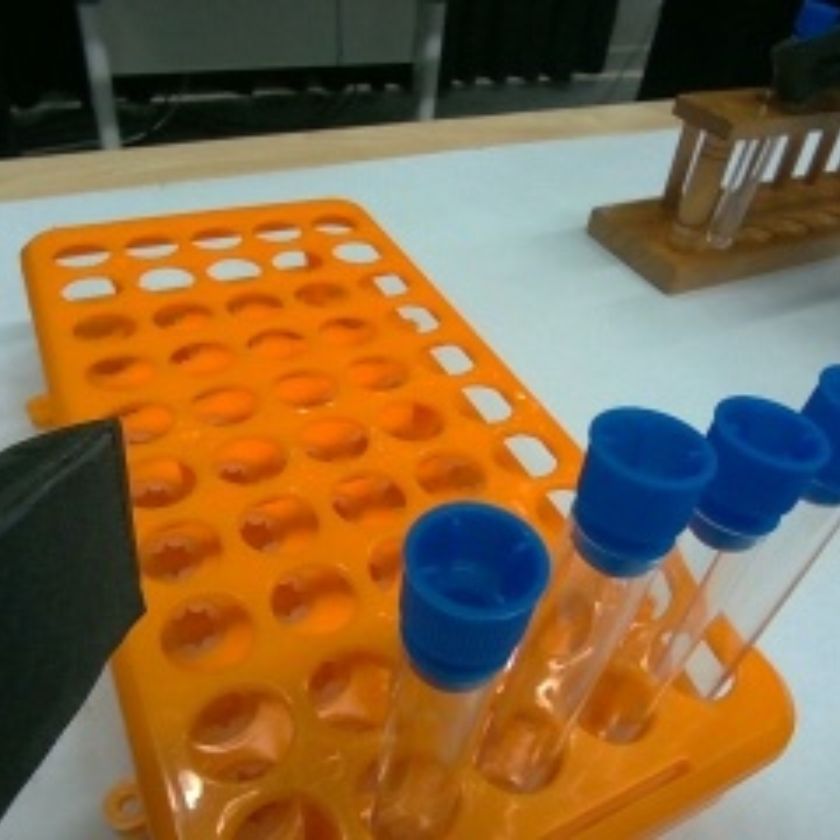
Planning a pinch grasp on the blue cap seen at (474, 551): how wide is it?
14 millimeters
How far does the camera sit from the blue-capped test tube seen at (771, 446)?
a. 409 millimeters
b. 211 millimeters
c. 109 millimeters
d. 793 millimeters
c.
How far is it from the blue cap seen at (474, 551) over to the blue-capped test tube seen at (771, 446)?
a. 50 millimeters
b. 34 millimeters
a.
